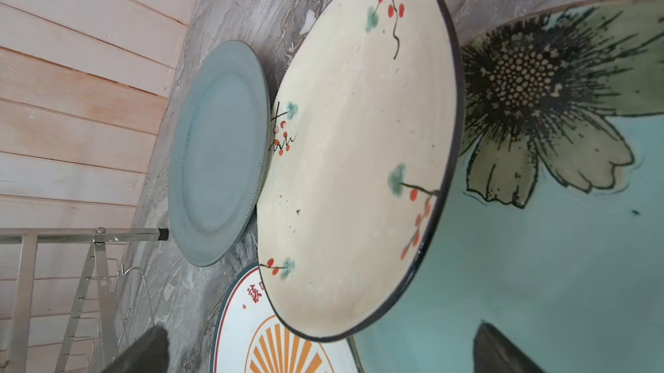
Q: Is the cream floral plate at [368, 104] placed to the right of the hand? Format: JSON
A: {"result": true}
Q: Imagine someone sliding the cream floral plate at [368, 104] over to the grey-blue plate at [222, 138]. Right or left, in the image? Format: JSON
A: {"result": "left"}
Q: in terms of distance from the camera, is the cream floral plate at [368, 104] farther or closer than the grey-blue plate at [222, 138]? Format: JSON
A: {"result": "closer"}
